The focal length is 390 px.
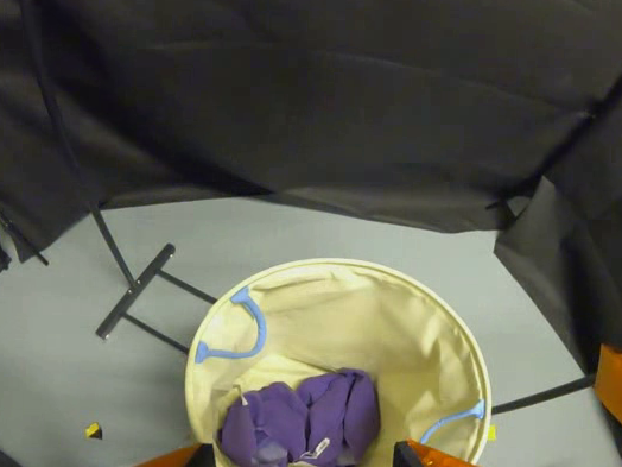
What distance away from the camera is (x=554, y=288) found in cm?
102.4

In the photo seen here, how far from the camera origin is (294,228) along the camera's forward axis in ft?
3.488

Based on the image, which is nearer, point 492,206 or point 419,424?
point 419,424

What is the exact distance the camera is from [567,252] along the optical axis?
96.7 centimetres

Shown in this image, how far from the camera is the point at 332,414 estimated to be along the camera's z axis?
0.598 meters

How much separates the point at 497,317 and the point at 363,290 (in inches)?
27.40

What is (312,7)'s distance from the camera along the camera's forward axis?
1.780 ft

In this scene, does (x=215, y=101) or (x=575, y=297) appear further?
(x=575, y=297)

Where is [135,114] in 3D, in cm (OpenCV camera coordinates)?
(-36.4, -29.4, 70.8)

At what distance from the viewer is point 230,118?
2.416 feet

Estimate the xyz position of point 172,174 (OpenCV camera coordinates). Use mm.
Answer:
(-335, -171, 876)

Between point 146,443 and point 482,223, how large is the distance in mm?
1145

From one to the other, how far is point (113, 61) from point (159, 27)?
4.74 inches

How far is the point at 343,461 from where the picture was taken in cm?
55.0

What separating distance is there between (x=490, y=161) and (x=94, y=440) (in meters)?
1.189

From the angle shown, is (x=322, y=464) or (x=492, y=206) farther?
(x=492, y=206)

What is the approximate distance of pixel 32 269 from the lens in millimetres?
900

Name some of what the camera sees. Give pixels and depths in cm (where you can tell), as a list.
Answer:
- round cream laundry hamper [412, 314]: 52.2 cm
- purple garment [300, 422]
